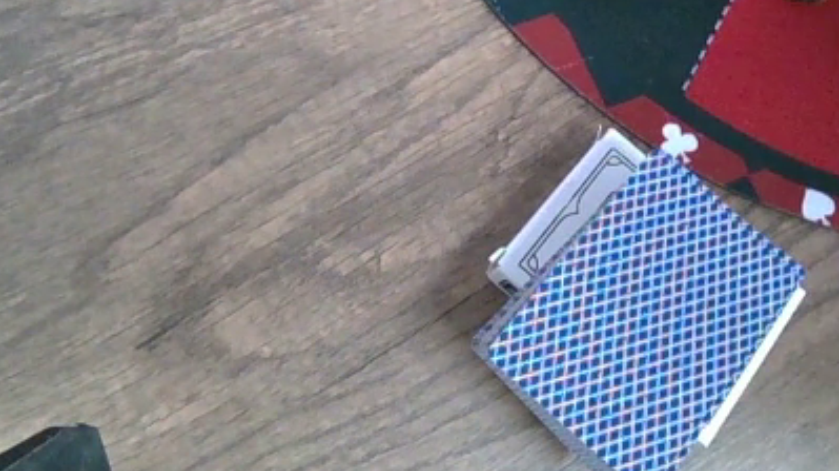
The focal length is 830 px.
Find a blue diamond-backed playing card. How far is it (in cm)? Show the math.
Pixel: (640, 335)
Opposite edges: (554, 427), (749, 227)
Apparent span = √((749 - 554)² + (427 - 227)²) = 279 px
Physical span ≈ 8.8 cm
Distance = focal length × physical span / apparent span = 830 × 8.8 / 279 = 26.2 cm
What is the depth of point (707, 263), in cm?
25.6
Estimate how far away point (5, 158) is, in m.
0.259
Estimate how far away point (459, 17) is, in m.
0.304
